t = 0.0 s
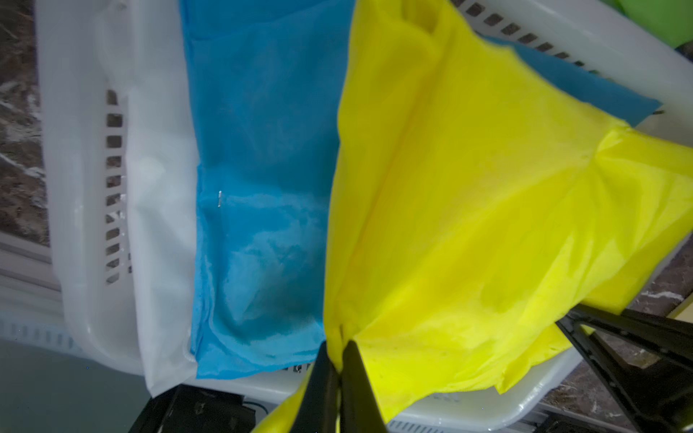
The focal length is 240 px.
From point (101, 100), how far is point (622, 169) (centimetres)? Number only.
25.8
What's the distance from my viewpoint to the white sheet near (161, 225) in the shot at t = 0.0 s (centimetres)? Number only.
13.5
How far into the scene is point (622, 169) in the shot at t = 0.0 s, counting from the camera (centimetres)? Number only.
12.4
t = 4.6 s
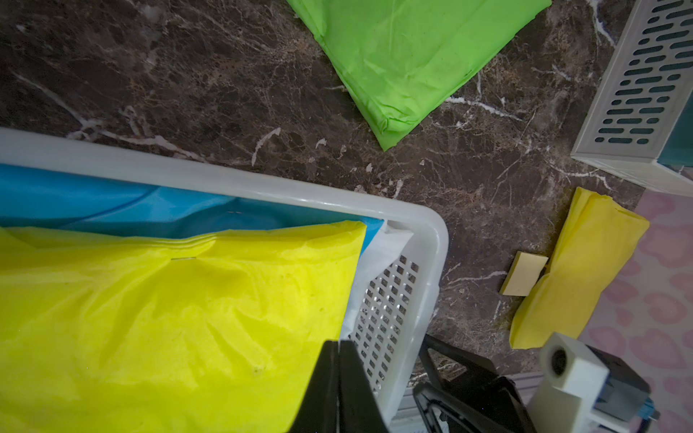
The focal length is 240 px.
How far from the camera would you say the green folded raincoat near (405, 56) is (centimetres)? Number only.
22.2
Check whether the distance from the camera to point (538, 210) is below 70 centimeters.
Yep
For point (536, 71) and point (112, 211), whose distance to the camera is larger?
point (536, 71)
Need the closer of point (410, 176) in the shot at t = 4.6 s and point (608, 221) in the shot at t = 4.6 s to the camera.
point (410, 176) in the shot at t = 4.6 s
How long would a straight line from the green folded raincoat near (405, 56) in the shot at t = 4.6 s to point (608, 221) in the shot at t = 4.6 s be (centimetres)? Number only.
49.6
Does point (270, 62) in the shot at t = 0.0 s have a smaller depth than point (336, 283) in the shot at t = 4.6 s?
Yep
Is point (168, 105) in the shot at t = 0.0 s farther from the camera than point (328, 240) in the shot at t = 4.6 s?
Nope
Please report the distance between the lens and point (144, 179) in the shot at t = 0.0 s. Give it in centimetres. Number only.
12.4
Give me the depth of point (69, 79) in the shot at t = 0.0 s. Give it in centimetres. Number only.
10.4
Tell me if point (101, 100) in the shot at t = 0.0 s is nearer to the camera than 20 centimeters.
Yep
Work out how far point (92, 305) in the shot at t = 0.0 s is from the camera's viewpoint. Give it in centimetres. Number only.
15.1
